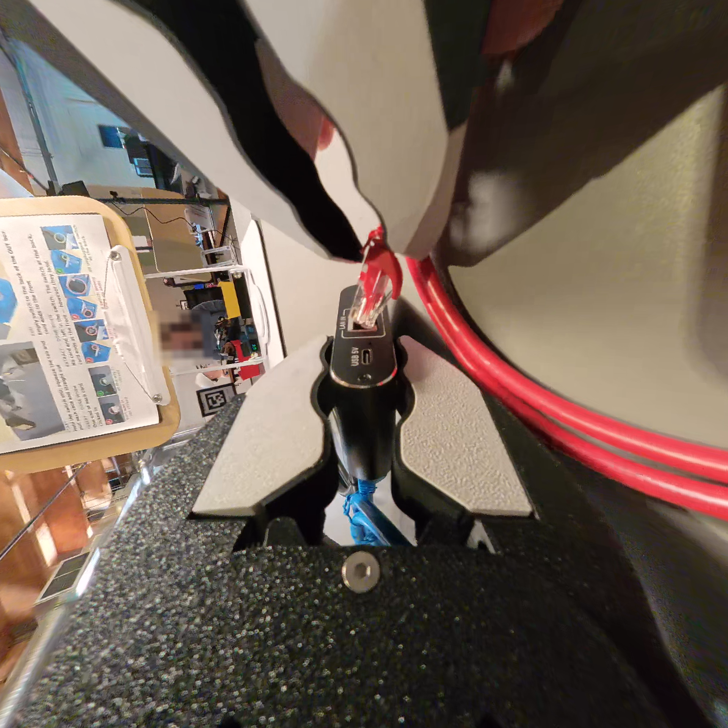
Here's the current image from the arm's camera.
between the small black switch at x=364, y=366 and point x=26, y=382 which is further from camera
point x=26, y=382
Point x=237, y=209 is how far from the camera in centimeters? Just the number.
46.0
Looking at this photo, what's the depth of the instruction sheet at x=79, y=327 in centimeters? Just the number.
39.7
